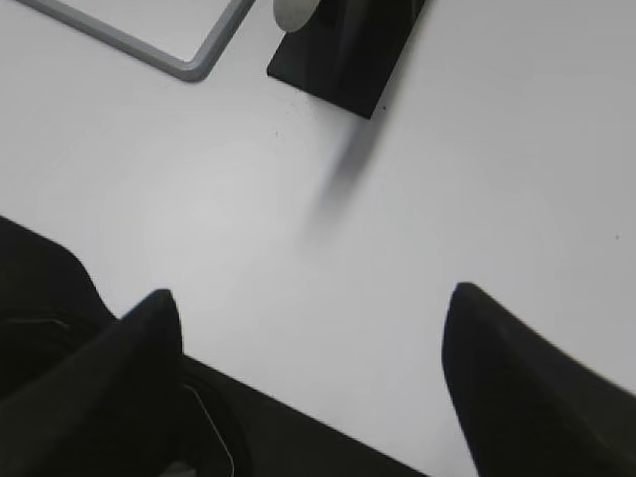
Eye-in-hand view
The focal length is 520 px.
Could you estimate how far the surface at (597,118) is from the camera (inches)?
13.9 in
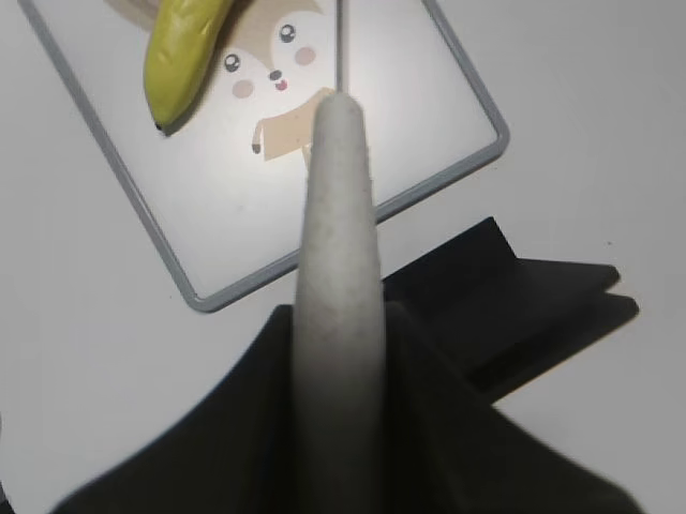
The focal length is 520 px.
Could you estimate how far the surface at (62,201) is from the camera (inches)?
12.7 in
